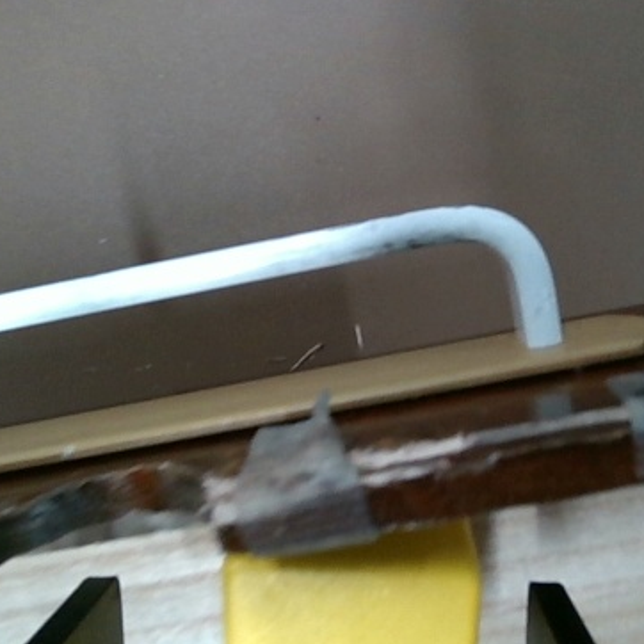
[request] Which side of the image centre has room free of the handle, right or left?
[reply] right
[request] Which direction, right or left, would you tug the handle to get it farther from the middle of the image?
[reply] left
